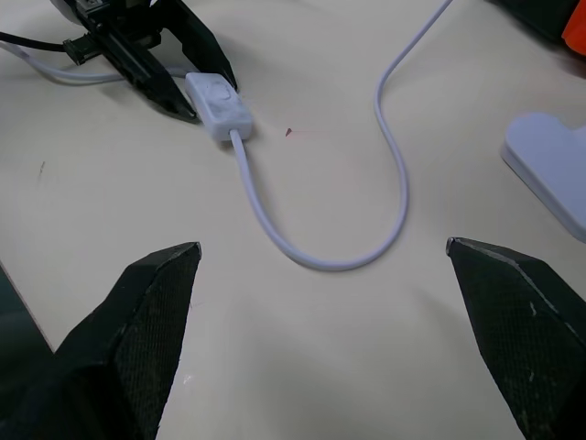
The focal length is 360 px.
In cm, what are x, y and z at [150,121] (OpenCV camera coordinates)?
(-8.9, -6.3, 23.2)

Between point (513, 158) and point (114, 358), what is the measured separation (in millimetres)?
214

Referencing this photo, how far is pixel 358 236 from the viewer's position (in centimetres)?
18.2

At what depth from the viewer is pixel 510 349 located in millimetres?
73

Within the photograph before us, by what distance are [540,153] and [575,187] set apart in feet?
0.079

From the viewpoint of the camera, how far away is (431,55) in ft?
0.833

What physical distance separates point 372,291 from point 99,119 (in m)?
0.202

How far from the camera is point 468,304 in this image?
0.092m

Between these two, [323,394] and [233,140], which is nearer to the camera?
[323,394]

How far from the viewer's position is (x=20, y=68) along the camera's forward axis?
0.855 feet

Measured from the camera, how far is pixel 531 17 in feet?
0.836

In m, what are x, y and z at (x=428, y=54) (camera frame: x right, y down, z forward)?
(0.100, -0.117, 0.255)

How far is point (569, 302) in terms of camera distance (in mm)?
63

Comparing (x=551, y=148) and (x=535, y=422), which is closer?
(x=535, y=422)

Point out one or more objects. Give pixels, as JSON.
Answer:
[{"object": "cord", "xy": [405, 188]}]

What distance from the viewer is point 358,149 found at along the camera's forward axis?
0.212 metres

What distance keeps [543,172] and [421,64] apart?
4.44 inches

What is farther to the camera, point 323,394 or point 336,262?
point 336,262
